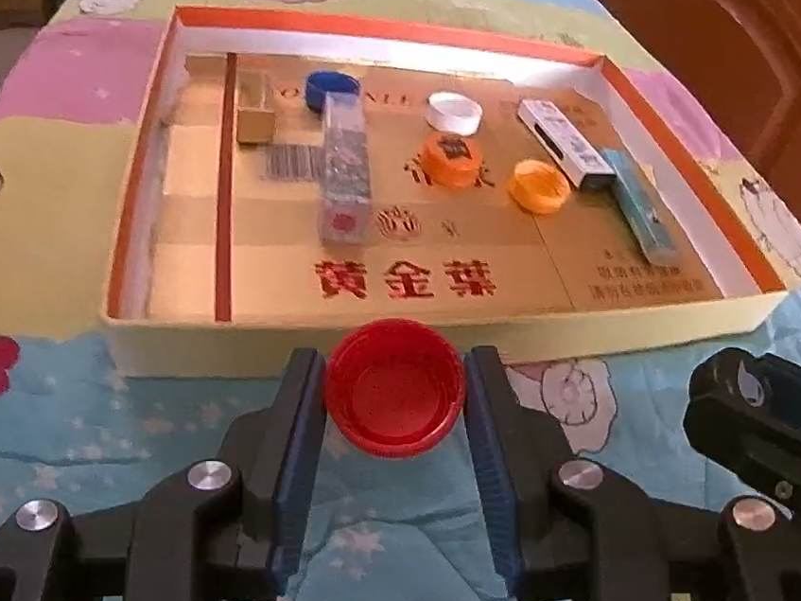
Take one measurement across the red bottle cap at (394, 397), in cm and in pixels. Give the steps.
Actual size ≈ 3.1 cm
Opposite edges: (394, 319), (394, 458)
Size in pixels = 458 - 319 = 139 px
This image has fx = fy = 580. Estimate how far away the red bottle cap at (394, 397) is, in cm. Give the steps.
Distance from the camera = focal length · actual size / size in pixels = 580 · 3.1 / 139 = 12.9 cm
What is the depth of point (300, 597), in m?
0.141
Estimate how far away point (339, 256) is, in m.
0.240
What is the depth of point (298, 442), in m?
0.090
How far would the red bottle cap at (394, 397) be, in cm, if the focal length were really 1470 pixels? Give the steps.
Distance from the camera = focal length · actual size / size in pixels = 1470 · 3.1 / 139 = 32.8 cm
